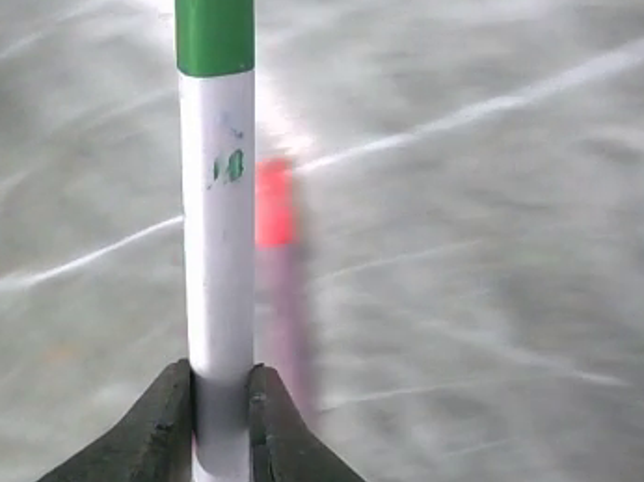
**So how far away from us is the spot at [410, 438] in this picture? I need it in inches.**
9.2

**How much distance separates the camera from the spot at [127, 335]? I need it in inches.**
10.3

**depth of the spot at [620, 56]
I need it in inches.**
7.8

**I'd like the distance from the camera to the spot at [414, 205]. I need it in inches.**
8.7

